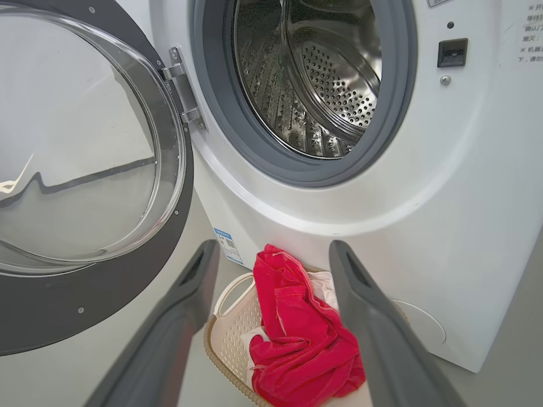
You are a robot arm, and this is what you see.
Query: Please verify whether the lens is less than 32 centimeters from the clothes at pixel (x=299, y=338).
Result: No
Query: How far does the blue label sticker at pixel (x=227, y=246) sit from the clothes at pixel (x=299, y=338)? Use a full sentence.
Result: The estimated distance from the blue label sticker at pixel (x=227, y=246) to the clothes at pixel (x=299, y=338) is 35.0 centimeters.
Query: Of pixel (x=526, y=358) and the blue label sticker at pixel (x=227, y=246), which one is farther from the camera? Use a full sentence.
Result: Of the blue label sticker at pixel (x=227, y=246) and pixel (x=526, y=358), the one with the larger depth is the blue label sticker at pixel (x=227, y=246).
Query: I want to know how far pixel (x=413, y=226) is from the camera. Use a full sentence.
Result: The estimated depth of pixel (x=413, y=226) from the camera is 35.4 centimeters.
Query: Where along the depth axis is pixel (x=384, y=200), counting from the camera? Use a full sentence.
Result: The photo places pixel (x=384, y=200) at a depth of 38.1 centimeters.
